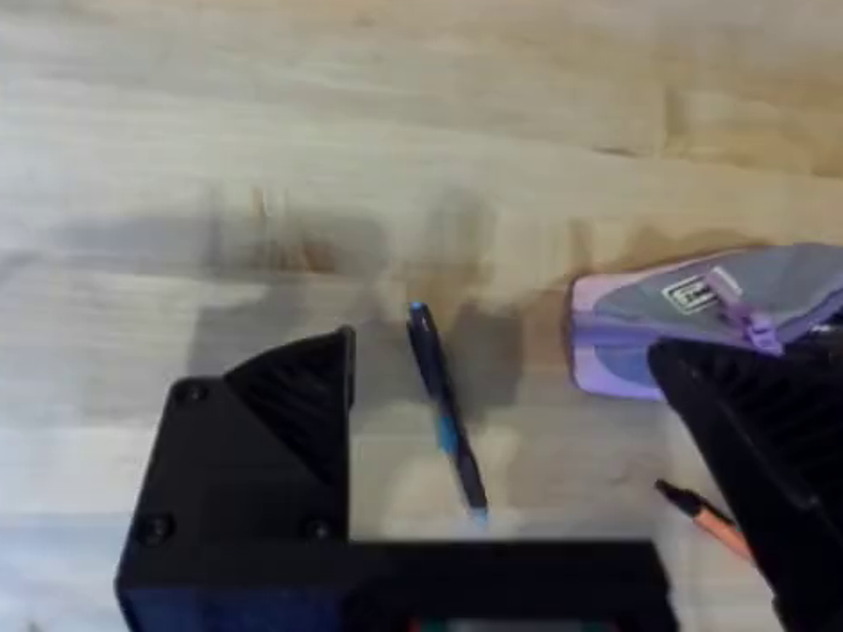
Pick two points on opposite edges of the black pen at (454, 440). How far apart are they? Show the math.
True span ≈ 13.5 cm
Opposite edges: (414, 304), (478, 518)
Span in pixels = √((478 - 414)² + (518 - 304)²) = 223 px
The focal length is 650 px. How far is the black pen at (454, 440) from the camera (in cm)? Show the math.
Depth = focal length · true span / span in pixels = 650 · 13.5 / 223 = 39.3 cm
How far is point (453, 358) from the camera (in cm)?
39.0
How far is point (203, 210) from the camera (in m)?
0.359
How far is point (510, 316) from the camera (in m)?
0.399
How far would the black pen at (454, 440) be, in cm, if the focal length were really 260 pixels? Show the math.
Depth = focal length · true span / span in pixels = 260 · 13.5 / 223 = 15.7 cm
